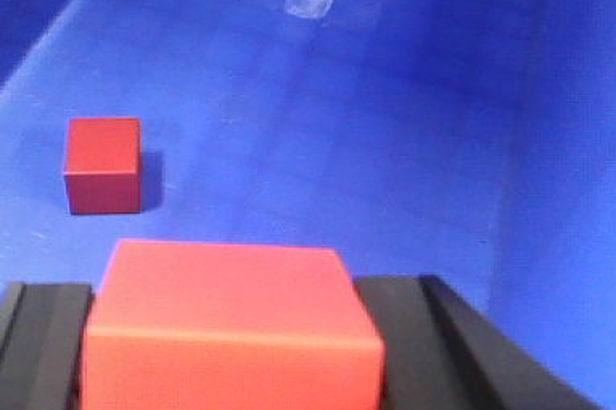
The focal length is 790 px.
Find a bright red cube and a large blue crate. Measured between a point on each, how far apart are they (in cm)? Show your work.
Bright red cube: pixel (229, 394), depth: about 9.0 cm
Large blue crate: pixel (605, 79), depth: about 30.4 cm
Gap in the image plane: about 15.2 cm
Depth gap = 30.4 - 9.0 = 21.4 cm
Straight-line distance = sqrt(gap in the image plane^2 + depth gap^2) = sqrt(15.2^2 + 21.4^2) = 26.2 cm
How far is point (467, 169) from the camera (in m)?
0.426
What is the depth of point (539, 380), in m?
0.083
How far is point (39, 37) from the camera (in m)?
0.483
